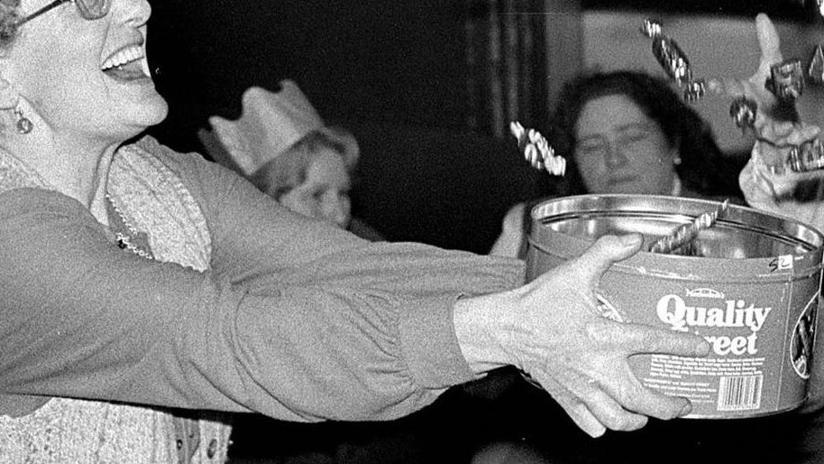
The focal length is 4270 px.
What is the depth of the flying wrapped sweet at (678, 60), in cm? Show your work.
Opposite edges: (643, 23), (704, 97)
Real size: about 8.8 cm
Apparent size = sqrt((704 - 643)^2 + (97 - 23)^2) = 96 px
Depth = focal length * real size / apparent size = 4270 * 8.8 / 96 = 391.4 cm
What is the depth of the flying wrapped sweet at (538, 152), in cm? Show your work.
Opposite edges: (510, 122), (561, 176)
Real size: about 7.0 cm
Apparent size = sqrt((561 - 510)^2 + (176 - 122)^2) = 74 px
Depth = focal length * real size / apparent size = 4270 * 7.0 / 74 = 403.9 cm
